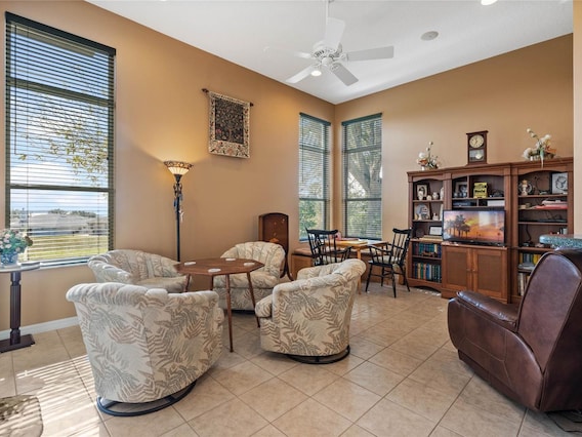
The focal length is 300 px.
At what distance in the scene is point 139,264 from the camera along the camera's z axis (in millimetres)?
3695

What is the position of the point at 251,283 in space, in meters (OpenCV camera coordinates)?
(-0.49, 0.80, 3.74)

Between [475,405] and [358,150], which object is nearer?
[475,405]

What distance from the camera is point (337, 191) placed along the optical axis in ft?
22.2

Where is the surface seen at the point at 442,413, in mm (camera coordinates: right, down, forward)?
(1008, 1302, 2003)

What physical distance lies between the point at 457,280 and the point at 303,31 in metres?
4.18

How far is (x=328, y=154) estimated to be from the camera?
6.73m

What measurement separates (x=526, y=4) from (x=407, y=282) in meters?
4.00

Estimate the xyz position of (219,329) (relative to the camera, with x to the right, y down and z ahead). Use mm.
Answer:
(-574, 897, 2442)

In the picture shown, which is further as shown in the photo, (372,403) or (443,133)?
(443,133)

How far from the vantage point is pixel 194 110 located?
4527mm

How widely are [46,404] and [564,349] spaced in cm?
333

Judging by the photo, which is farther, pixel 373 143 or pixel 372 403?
pixel 373 143

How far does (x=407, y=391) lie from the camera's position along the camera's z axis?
2260mm

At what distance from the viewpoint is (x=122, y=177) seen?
385cm

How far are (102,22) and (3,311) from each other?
3468mm

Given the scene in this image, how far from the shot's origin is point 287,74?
537 centimetres

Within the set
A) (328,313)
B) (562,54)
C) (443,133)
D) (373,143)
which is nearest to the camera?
(328,313)

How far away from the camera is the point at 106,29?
3.73 m

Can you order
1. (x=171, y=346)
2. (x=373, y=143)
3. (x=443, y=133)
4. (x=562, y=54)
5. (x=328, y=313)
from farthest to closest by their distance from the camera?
(x=373, y=143)
(x=443, y=133)
(x=562, y=54)
(x=328, y=313)
(x=171, y=346)

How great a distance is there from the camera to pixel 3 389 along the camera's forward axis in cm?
231

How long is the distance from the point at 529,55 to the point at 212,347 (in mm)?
5660

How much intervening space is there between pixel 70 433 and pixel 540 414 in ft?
9.81
